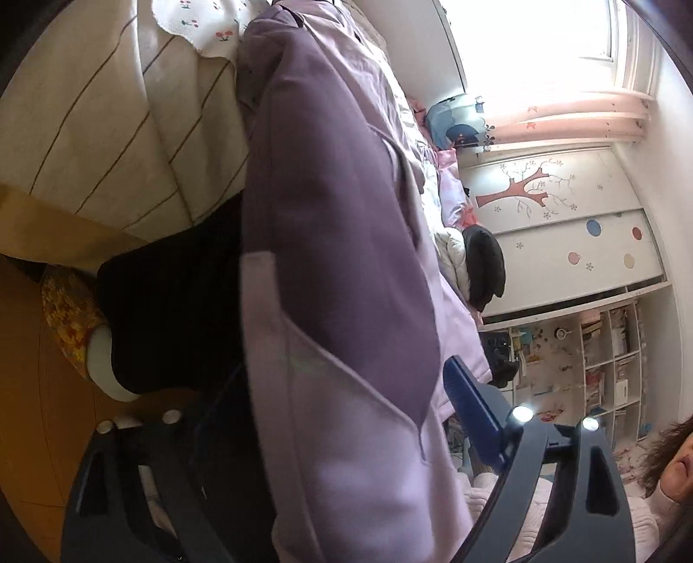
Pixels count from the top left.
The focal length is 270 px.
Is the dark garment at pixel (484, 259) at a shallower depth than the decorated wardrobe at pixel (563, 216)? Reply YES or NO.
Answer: YES
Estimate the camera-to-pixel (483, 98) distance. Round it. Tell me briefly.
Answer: 4 feet or so.
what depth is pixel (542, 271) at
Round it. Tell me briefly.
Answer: Close to 5 feet.
